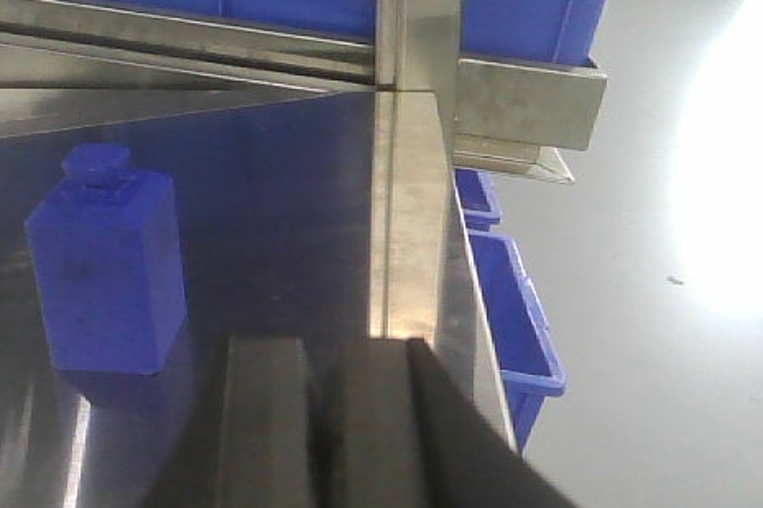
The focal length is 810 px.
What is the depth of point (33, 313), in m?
0.369
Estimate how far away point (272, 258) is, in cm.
40.7
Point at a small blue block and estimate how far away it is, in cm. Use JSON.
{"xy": [104, 230], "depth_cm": 29.4}
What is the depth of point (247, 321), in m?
0.356
